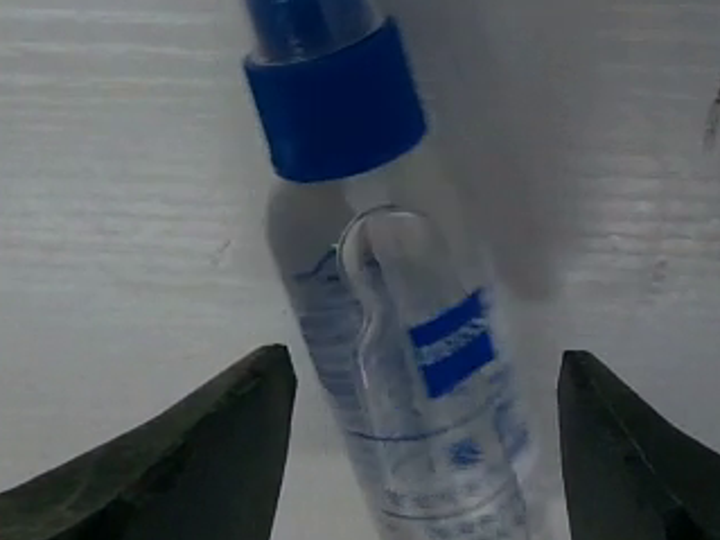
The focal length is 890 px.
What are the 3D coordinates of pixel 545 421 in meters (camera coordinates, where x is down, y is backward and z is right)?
(0.030, -0.171, 0.036)

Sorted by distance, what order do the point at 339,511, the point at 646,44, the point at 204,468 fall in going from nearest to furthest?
the point at 204,468, the point at 646,44, the point at 339,511

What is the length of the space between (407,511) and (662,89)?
81mm

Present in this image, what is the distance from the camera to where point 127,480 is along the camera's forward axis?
0.091m

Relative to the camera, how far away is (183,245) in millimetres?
155

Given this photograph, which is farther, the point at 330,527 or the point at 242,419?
the point at 330,527

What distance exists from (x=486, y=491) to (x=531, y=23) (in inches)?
3.03

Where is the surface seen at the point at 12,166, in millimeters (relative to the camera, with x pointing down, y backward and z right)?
(-17, -149, -56)

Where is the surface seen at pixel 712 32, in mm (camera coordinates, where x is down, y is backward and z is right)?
(-36, -130, 54)

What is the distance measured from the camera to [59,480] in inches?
3.67

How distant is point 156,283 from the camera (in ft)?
0.523

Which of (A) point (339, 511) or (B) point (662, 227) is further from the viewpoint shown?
(A) point (339, 511)

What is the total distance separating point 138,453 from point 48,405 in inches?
3.26

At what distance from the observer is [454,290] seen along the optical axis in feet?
0.445

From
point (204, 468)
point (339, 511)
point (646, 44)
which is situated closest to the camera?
point (204, 468)

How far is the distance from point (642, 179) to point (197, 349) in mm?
85

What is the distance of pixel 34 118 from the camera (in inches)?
5.70

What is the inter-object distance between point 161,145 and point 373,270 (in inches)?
1.65

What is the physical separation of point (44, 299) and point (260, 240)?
41mm

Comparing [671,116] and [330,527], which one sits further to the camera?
[330,527]

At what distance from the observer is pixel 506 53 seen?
0.439 feet

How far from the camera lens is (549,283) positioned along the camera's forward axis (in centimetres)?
15.5

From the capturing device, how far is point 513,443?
152mm
